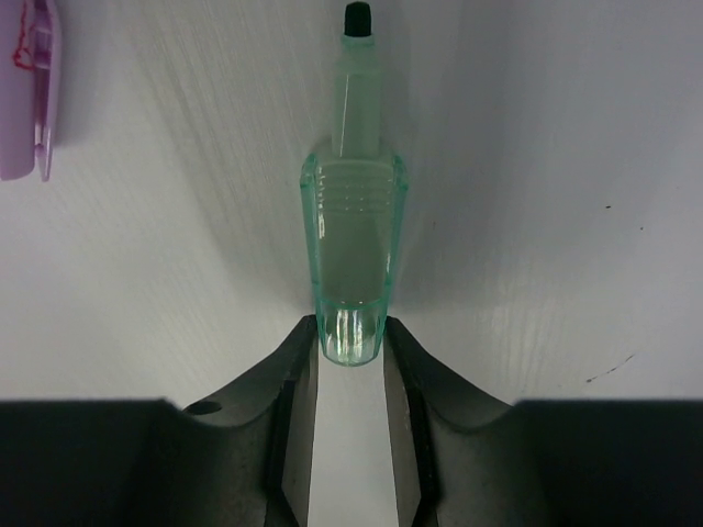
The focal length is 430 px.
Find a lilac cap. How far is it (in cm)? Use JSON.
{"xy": [30, 30], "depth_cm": 7.9}
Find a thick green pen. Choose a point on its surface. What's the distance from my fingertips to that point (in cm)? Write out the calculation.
Where the fingertips would meet: pixel (350, 324), depth ≈ 14.9 cm
Thick green pen: pixel (353, 180), depth ≈ 10.8 cm
Forward = object depth - fingertip depth = 10.8 - 14.9 = -4.1 cm
Right of the fingertips ≈ 0.1 cm
Down from the fingertips ≈ -4.1 cm
Total distance = √(forward² + right² + down²) = √((-4.1)² + 0.1² + (-4.1)²) = 5.8 cm
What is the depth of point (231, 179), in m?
0.115
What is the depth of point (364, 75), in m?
0.094
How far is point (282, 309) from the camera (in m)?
0.152
